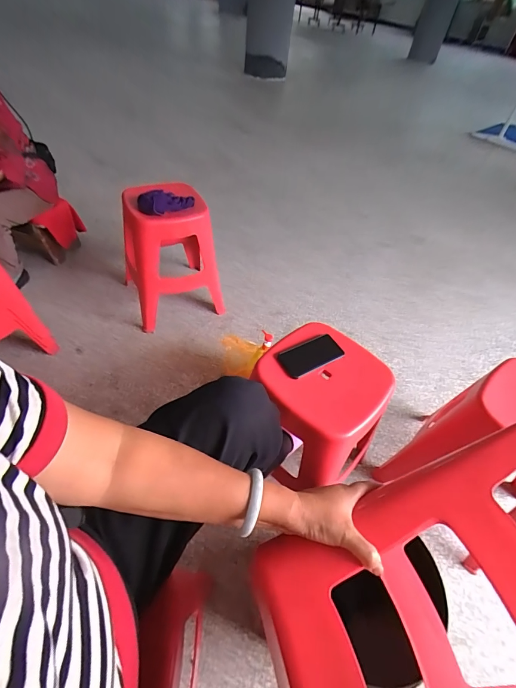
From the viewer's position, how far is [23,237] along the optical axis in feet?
5.347

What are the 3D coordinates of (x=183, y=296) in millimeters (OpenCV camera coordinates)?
(-351, -224, 1624)

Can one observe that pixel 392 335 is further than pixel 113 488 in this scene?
Yes

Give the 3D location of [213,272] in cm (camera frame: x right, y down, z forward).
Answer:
(-18.5, -29.9, 142.8)

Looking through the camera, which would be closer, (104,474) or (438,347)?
(104,474)

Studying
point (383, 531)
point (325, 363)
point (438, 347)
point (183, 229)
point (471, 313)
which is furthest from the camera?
point (471, 313)

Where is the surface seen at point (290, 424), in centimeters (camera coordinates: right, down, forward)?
(7.2, 18.0, 76.3)

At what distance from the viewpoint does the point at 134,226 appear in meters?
1.259

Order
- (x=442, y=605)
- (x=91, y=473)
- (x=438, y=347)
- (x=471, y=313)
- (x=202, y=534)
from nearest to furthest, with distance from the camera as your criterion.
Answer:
(x=91, y=473), (x=442, y=605), (x=202, y=534), (x=438, y=347), (x=471, y=313)

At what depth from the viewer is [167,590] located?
0.518 meters

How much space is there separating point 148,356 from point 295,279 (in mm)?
817

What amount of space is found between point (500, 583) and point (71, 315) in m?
1.621

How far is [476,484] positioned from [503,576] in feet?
0.323

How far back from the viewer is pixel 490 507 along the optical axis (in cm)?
41.5

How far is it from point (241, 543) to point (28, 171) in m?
1.602

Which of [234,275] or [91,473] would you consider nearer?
[91,473]

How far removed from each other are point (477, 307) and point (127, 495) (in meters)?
1.885

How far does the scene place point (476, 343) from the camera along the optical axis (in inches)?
61.25

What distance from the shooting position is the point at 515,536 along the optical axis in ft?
1.279

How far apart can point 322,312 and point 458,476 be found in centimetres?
120.8

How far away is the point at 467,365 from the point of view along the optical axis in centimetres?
146.0

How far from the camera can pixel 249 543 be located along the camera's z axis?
945mm

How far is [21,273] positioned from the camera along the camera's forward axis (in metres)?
1.564
